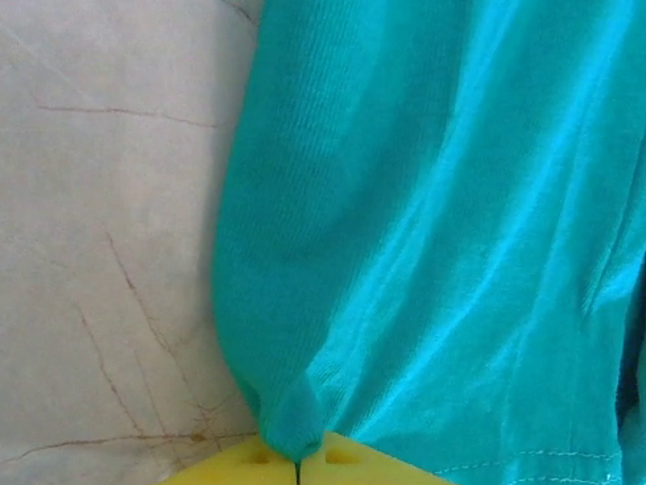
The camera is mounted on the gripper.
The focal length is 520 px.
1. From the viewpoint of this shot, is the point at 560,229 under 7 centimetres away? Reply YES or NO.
NO
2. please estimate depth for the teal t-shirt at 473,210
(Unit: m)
About 0.096 metres.
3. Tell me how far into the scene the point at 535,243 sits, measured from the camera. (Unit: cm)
Close to 11.0 centimetres.
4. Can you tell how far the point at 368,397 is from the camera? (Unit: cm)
The point at 368,397 sits about 9.4 centimetres away.
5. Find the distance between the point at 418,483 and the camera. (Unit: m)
About 0.070 metres from the camera.
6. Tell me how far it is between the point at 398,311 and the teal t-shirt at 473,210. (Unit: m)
Straight line: 0.023 metres.
